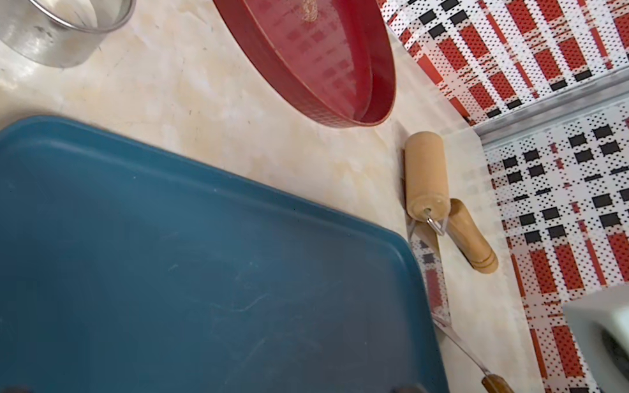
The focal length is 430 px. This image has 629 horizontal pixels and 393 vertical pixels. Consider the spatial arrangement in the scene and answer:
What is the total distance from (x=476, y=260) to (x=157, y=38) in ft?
1.528

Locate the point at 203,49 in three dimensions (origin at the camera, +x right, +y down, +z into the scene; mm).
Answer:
(-77, -96, 286)

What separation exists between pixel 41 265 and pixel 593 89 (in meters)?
0.900

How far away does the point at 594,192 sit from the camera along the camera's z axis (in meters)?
0.808

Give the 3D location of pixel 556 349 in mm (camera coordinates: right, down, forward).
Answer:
(339, 209, 757)

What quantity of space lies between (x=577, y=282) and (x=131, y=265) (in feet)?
2.469

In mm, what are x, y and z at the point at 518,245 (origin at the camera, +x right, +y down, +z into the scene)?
(324, 74, 834)

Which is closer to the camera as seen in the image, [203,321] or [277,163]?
[203,321]

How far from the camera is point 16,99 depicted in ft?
0.535

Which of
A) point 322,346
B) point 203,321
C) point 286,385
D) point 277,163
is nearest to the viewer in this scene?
point 203,321

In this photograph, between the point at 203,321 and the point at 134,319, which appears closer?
the point at 134,319

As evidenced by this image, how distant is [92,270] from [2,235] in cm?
4.0

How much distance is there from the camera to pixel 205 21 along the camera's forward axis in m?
0.297

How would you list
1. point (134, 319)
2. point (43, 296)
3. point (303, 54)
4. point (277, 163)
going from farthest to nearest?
point (303, 54) → point (277, 163) → point (134, 319) → point (43, 296)

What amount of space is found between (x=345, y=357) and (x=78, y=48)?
0.245 meters

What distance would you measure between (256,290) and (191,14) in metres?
0.182

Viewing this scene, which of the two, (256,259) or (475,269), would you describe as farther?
(475,269)

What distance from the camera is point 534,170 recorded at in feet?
2.833

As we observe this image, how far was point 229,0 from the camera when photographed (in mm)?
302

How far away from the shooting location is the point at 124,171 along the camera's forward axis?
197mm

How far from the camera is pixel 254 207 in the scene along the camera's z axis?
10.86 inches

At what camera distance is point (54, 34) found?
6.42 inches

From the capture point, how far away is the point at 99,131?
183mm
